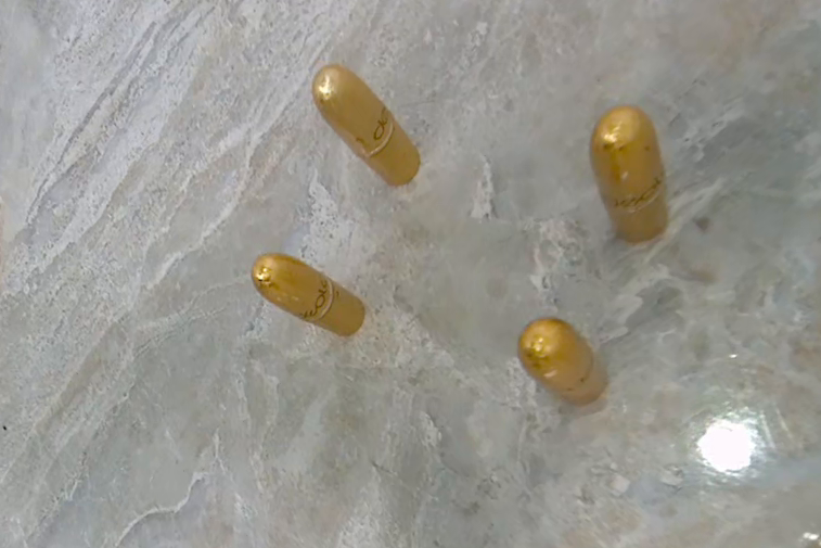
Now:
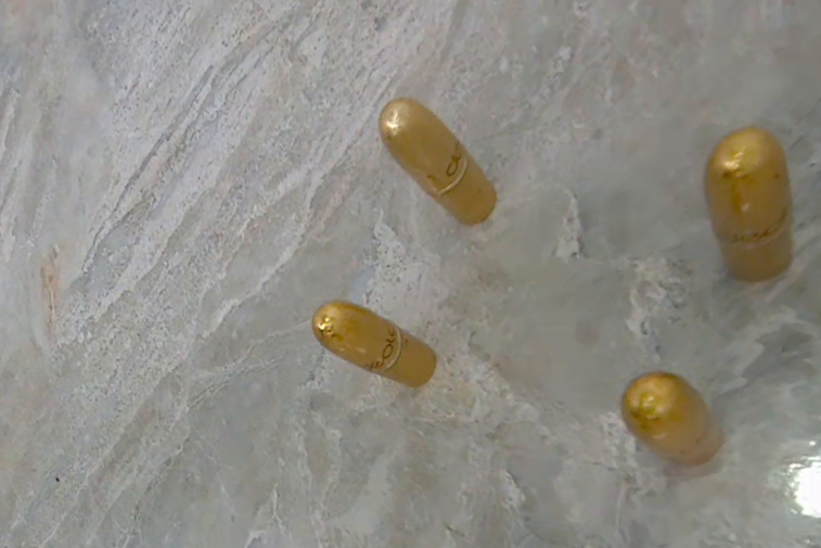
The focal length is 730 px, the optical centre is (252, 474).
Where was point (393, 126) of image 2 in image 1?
[325, 91]
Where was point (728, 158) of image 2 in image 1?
[608, 132]
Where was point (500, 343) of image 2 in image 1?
[421, 295]
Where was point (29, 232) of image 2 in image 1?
out of view
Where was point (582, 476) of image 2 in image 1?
[491, 416]
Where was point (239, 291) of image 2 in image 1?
[181, 244]
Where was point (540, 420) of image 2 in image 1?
[456, 366]
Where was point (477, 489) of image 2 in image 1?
[400, 429]
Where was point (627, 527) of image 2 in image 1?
[528, 460]
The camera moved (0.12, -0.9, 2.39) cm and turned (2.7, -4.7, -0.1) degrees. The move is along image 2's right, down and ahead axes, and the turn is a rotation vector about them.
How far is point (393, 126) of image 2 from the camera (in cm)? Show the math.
Same point in image 1: (325, 91)
Lens distortion: small, but non-square pixels can throw off triangulation
Depth by eye ≈ 24.0 cm
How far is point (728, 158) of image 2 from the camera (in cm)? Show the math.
Same point in image 1: (608, 132)
Lens distortion: small, but non-square pixels can throw off triangulation
Depth by eye ≈ 18.1 cm
